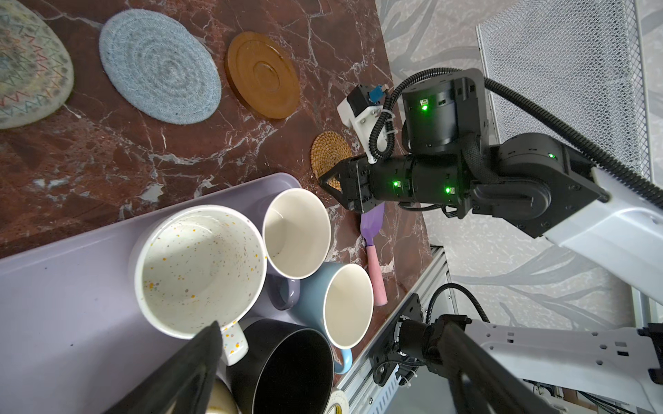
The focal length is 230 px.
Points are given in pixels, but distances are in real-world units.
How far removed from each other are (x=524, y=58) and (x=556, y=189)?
0.44 metres

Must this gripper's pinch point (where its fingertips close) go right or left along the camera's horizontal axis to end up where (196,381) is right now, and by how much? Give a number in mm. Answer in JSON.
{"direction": "left", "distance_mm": 46}

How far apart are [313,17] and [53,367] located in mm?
521

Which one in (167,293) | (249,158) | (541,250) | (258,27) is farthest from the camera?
(541,250)

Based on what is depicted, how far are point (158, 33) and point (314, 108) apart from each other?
0.21 metres

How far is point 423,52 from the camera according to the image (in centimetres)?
59.8

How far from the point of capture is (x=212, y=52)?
284 millimetres

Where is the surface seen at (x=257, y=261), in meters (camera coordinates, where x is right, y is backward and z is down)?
(-0.065, -0.209, 0.046)

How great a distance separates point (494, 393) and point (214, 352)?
94mm

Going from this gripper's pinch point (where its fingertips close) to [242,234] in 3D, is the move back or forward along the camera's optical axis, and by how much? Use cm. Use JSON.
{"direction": "forward", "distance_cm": 12.1}

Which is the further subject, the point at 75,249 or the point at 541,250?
the point at 541,250

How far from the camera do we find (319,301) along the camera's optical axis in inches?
9.33

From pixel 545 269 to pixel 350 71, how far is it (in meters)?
0.63

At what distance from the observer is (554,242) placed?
20.8 centimetres

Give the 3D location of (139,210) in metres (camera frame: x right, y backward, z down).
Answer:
(-0.183, -0.223, 0.004)

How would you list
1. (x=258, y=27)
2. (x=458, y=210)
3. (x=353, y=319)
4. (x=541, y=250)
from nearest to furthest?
(x=458, y=210), (x=353, y=319), (x=258, y=27), (x=541, y=250)

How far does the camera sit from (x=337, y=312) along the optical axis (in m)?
0.29

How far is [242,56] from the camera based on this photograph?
0.30 meters

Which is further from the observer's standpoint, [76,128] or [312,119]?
[312,119]

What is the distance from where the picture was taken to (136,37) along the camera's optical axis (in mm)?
228

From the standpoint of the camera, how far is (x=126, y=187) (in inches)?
8.56

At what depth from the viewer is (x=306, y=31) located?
397mm

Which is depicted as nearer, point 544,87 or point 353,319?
point 353,319

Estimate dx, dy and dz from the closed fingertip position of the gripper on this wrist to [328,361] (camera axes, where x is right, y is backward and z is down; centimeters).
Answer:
(-0.1, -14.1, 9.5)

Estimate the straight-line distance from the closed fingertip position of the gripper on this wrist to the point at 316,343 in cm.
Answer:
16.4

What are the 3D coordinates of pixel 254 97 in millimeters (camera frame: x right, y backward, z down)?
(-101, -308, -134)

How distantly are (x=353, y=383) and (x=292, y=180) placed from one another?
33.2 cm
